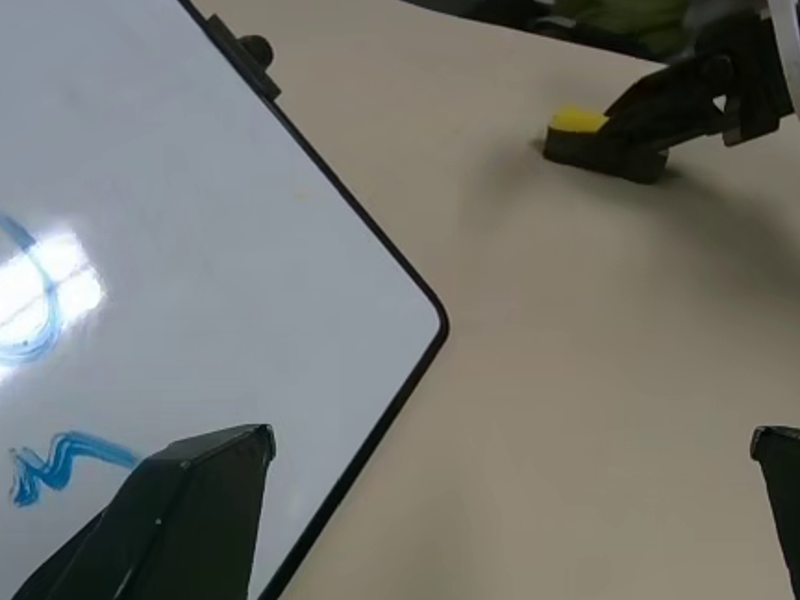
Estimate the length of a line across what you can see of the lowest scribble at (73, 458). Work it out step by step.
Real size: about 2.3 cm
Edge pixels: (16, 478), (117, 444)
Apparent size = sqrt((117 - 16)^2 + (478 - 444)^2) = 107 px
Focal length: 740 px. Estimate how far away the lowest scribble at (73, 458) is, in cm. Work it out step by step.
Distance from the camera = focal length * real size / apparent size = 740 * 2.3 / 107 = 15.9 cm
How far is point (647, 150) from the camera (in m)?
0.401
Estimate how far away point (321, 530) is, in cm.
20.4
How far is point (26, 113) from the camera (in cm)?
18.7
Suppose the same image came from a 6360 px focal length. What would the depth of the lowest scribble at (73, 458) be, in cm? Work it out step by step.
Distance from the camera = focal length * real size / apparent size = 6360 * 2.3 / 107 = 136.7 cm
